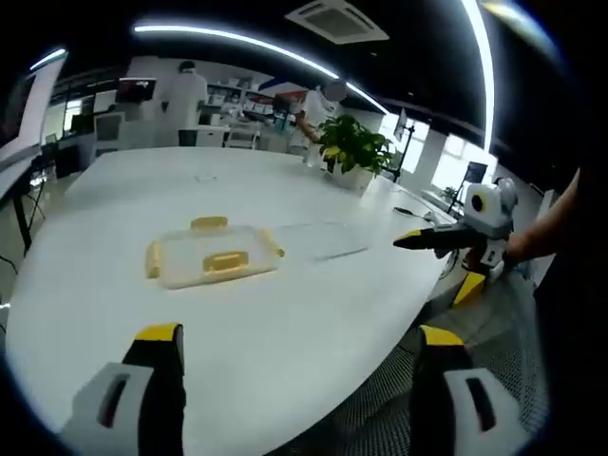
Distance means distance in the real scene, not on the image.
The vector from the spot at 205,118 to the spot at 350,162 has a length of 5.551 m.
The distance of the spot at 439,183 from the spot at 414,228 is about 5.474 m.
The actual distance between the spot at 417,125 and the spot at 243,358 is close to 6.828 m.
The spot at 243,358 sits 0.160 m from the camera.
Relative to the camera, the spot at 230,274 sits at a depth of 0.239 m.
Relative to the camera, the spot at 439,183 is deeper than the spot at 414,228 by 3.946 m.
